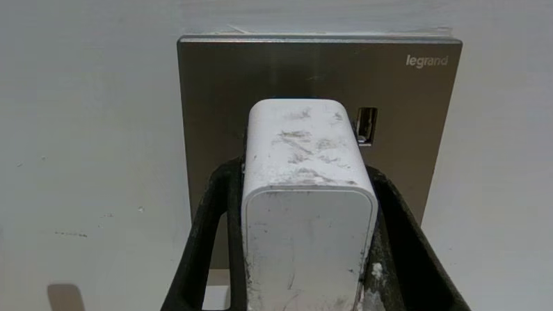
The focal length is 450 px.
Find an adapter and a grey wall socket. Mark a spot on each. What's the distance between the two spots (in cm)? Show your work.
Adapter: pixel (309, 230), depth: about 9.9 cm
Grey wall socket: pixel (419, 98), depth: about 14.8 cm
Gap across the image: about 5.7 cm
Depth gap = 14.8 - 9.9 = 4.9 cm
Straight-line distance = sqrt(gap across the image^2 + depth gap^2) = sqrt(5.7^2 + 4.9^2) = 7.5 cm
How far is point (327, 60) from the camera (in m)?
0.14
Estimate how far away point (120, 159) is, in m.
0.17
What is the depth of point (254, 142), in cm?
10.9
